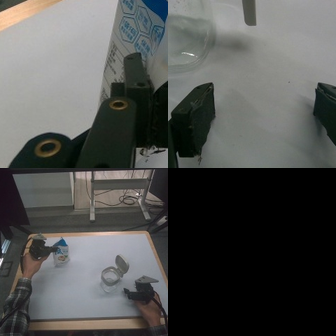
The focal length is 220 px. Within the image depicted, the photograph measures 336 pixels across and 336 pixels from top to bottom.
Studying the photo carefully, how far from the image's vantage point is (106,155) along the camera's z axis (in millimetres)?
56

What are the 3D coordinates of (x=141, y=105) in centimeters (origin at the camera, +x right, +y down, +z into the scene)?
(2.2, 0.9, 8.4)

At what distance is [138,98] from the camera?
0.08 meters

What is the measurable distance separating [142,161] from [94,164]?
158 mm

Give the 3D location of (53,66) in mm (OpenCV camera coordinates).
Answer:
(-33, -20, 259)

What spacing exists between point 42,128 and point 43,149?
0.16m

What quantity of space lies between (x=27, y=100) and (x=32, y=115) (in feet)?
0.06

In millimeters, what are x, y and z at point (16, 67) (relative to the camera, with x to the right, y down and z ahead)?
(-72, -19, 261)

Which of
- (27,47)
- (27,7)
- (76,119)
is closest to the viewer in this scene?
(76,119)

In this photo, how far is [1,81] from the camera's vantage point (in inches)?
9.91

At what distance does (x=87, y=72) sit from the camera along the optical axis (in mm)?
252

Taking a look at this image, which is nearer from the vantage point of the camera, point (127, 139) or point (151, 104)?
point (127, 139)

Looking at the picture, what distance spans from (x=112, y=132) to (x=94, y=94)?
17.2 centimetres

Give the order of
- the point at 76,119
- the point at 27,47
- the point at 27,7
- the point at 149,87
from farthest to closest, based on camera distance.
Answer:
the point at 27,7 → the point at 27,47 → the point at 76,119 → the point at 149,87

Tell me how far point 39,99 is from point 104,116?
172 millimetres

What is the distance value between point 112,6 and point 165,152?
212 millimetres

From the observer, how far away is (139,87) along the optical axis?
0.272ft

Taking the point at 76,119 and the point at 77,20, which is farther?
the point at 77,20

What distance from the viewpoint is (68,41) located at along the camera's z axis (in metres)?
0.28

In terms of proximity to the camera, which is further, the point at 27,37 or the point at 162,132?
the point at 27,37

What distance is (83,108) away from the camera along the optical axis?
0.746 ft

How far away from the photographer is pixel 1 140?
8.50 inches

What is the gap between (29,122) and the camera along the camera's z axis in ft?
0.73
